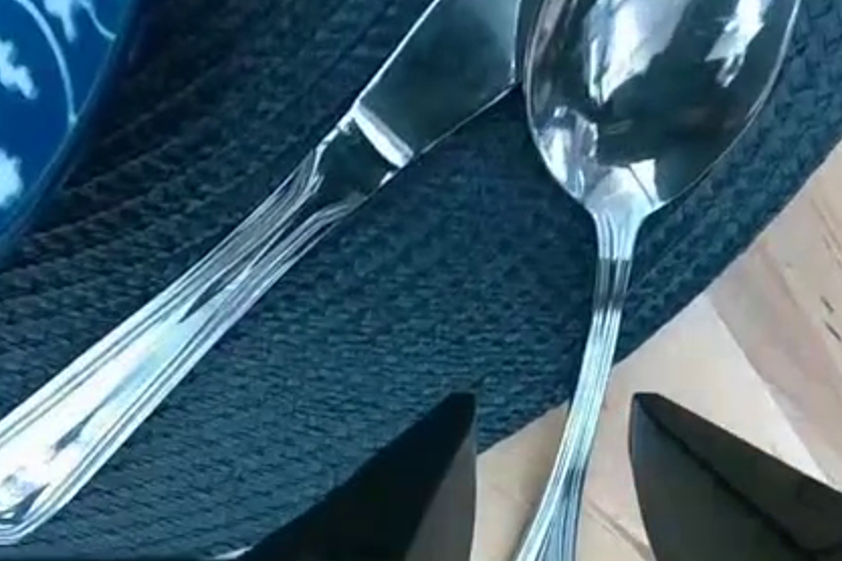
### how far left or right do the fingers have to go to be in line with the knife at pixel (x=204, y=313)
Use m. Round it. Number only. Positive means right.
-0.06

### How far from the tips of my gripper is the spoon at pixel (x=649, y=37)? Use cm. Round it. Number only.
6

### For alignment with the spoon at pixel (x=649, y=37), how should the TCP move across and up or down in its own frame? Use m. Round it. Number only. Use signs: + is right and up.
[0.01, 0.06]

